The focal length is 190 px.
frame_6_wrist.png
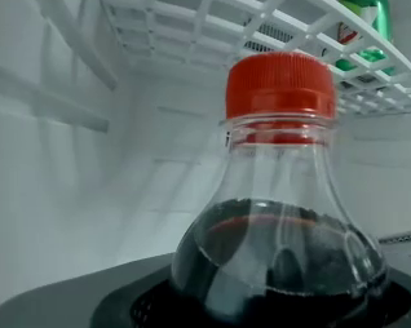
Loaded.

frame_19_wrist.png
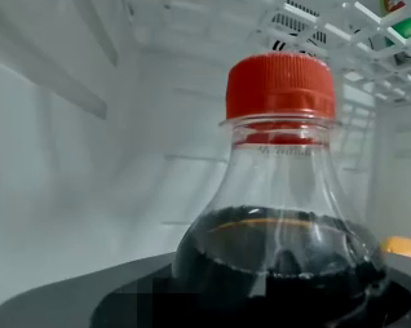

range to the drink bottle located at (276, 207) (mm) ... 80
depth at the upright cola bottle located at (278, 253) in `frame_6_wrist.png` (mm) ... 77
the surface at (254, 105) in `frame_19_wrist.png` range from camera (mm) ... 86
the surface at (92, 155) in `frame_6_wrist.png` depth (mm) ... 170
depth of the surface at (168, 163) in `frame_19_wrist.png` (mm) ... 177
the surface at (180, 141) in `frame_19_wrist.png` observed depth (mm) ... 178
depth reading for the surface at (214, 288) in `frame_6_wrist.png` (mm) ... 84
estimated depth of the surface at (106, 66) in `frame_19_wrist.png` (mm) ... 132
